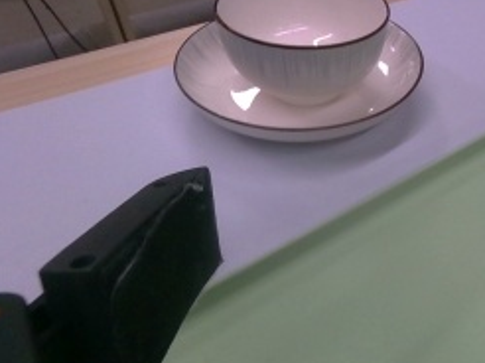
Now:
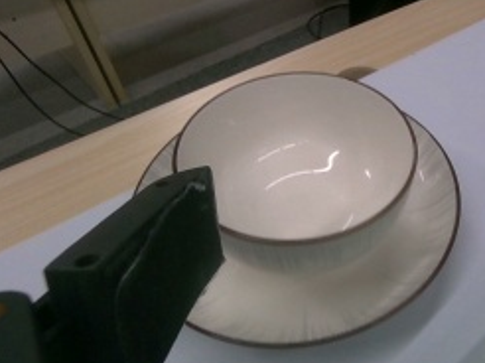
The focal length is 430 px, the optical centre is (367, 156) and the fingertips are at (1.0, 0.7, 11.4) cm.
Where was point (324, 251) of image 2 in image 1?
[316, 59]
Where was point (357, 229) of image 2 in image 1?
[339, 46]
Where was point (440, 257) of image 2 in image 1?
[405, 92]
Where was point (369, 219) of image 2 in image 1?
[347, 42]
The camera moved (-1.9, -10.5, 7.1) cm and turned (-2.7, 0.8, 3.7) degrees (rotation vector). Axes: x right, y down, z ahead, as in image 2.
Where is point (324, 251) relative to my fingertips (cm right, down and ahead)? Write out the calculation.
Same point in image 1: (316, 59)
Lens distortion: small
With the camera's turn undone = (316, 59) rotated by (2.7, -0.8, -3.7) degrees = (302, 41)
Disparity in y = 41 - 251 = -210 px
Pixels from centre = 41 - 156 = -115 px
Depth = (focal length * move down - pixels from centre * move ahead) / disparity = (430 * (-10.5) - (-115) * 7.1) / (-210) = (-4515 - (-816.5)) / (-210) = -3698.5 / (-210) = 17.6 cm
Right of the camera = (x - centre x) * depth / focal length = (324 - 367) * 17.6 / 430 = -1.8 cm
Down from the camera = (y - centre y) * depth / focal length = (251 - 156) * 17.6 / 430 = 3.9 cm
From the fingertips = (right, down, depth) - fingertips = (-1.8, 3.9, 17.6) - (1.0, 0.7, 11.4) = (-2.8, 3.2, 6.2) cm
Is that point where the fingertips would close? no
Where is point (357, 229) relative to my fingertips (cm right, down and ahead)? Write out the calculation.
Same point in image 1: (339, 46)
Lens distortion: small
With the camera's turn undone = (339, 46) rotated by (2.7, -0.8, -3.7) degrees = (325, 26)
Disparity in y = 26 - 229 = -203 px
Pixels from centre = 26 - 156 = -130 px
Depth = (focal length * move down - pixels from centre * move ahead) / disparity = (430 * (-10.5) - (-130) * 7.1) / (-203) = (-4515 - (-923)) / (-203) = -3592 / (-203) = 17.7 cm
Right of the camera = (x - centre x) * depth / focal length = (357 - 367) * 17.7 / 430 = -0.4 cm
Down from the camera = (y - centre y) * depth / focal length = (229 - 156) * 17.7 / 430 = 3.0 cm
From the fingertips = (right, down, depth) - fingertips = (-0.4, 3.0, 17.7) - (1.0, 0.7, 11.4) = (-1.4, 2.3, 6.3) cm
Is that point where the fingertips would close? no
